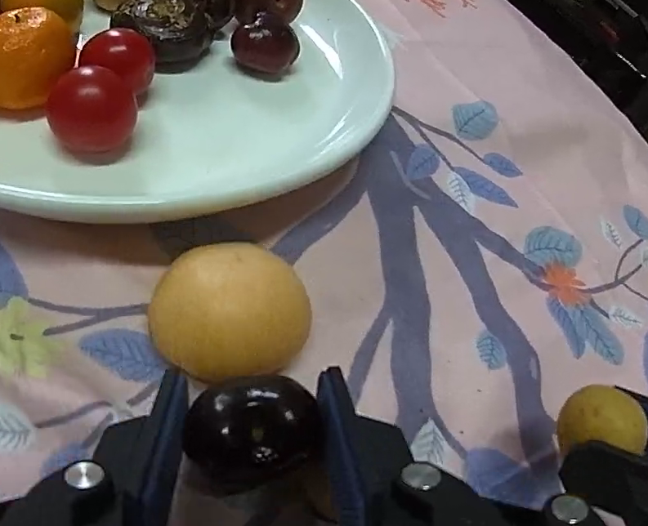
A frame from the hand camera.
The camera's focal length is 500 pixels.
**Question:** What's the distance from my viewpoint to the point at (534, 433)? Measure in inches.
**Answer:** 6.7

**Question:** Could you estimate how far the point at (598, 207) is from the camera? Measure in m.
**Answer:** 0.270

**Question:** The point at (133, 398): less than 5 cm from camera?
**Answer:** no

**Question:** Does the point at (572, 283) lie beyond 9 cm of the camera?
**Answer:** yes

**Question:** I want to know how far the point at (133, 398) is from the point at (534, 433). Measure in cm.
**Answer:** 14.2

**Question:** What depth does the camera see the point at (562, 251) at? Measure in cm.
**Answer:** 23.3

